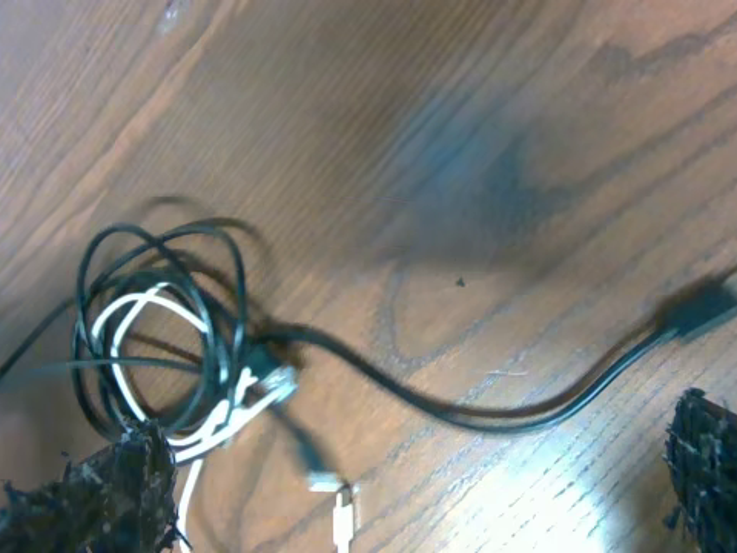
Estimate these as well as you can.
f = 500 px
- Which of pixel x=507, y=470 and pixel x=13, y=360 is at the greater distance from the camera?
- pixel x=13, y=360
- Give me the direct distance from pixel x=507, y=470 to pixel x=28, y=349.
- 321 millimeters
- Is pixel x=360, y=473 further back in the scene than pixel x=716, y=495? (yes/no)
- yes
- Which of pixel x=28, y=349 or pixel x=272, y=495 is the shorter distance from the camera?
- pixel x=272, y=495
- Could you work out the distance between pixel x=363, y=162 and pixel x=360, y=473?
- 155 millimeters
- Give me the range from the camera to pixel x=363, y=162.
- 254 millimeters
- Next, the distance between pixel x=716, y=495 and pixel x=272, y=495.
- 228 millimeters
